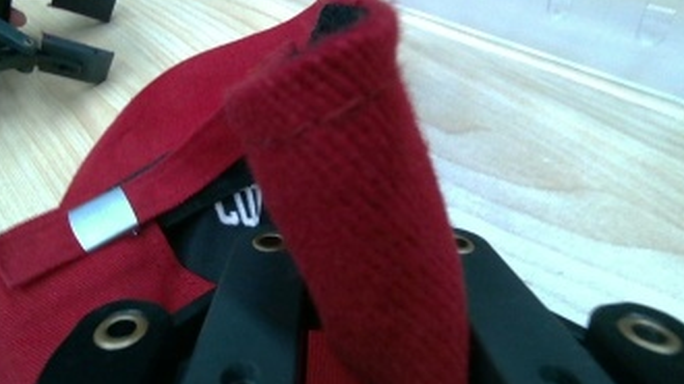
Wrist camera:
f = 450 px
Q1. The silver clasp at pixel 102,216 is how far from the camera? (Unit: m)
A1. I'd estimate 0.189 m.

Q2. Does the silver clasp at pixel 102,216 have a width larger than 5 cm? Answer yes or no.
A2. No

